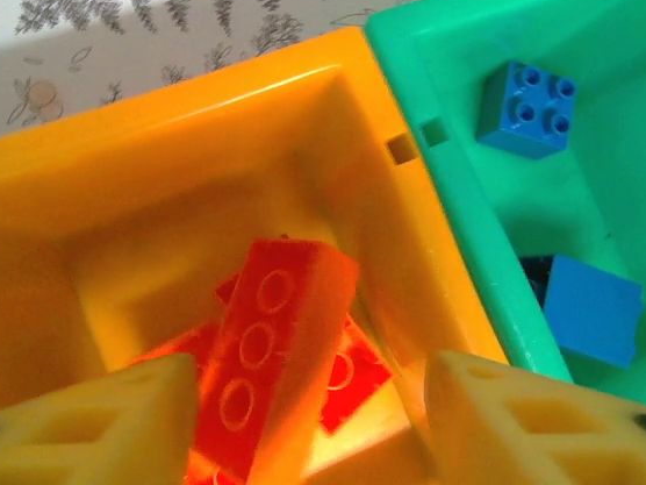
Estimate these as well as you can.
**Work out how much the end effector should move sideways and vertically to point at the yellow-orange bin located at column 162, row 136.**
left: 0.04m and up: 0.04m

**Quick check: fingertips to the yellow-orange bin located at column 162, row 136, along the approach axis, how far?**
0.03m

